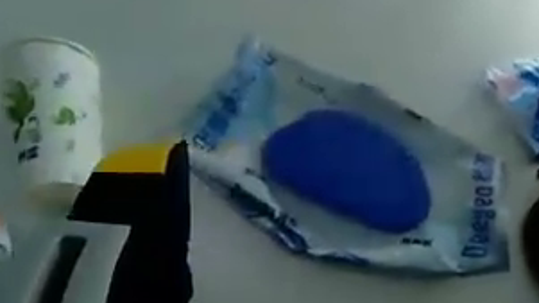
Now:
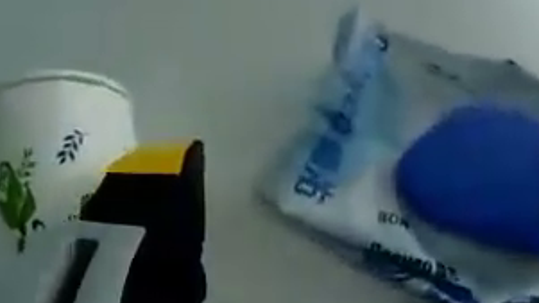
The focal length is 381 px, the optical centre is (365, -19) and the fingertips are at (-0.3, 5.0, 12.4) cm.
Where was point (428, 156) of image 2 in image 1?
[290, 139]
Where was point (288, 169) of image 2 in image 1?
[190, 127]
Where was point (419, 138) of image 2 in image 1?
[285, 126]
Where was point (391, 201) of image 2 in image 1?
[256, 162]
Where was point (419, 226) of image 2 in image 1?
[272, 183]
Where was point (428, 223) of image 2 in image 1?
[281, 183]
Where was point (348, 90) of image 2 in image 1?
[237, 85]
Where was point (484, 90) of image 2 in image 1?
[343, 102]
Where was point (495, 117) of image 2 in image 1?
[347, 121]
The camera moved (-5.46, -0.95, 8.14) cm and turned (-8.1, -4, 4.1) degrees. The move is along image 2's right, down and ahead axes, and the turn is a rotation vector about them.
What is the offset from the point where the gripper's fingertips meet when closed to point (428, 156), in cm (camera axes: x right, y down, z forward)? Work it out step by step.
Match in image 1: (290, 139)
Lens distortion: too large to triangulate
Depth ≈ 15.5 cm
Right of the camera ≈ 2.8 cm
Down from the camera ≈ 7.7 cm
Offset = (right, down, depth) - fingertips = (2.8, 7.7, 15.5) - (-0.3, 5.0, 12.4) = (3.1, 2.7, 3.1) cm
If I closed now, would that point be between the fingertips? no
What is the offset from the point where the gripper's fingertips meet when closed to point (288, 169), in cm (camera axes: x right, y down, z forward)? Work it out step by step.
Match in image 1: (190, 127)
Lens distortion: too large to triangulate
Depth ≈ 13.4 cm
Right of the camera ≈ -3.0 cm
Down from the camera ≈ 7.3 cm
Offset = (right, down, depth) - fingertips = (-3.0, 7.3, 13.4) - (-0.3, 5.0, 12.4) = (-2.7, 2.3, 1.0) cm
If I closed now, would that point be between the fingertips? no
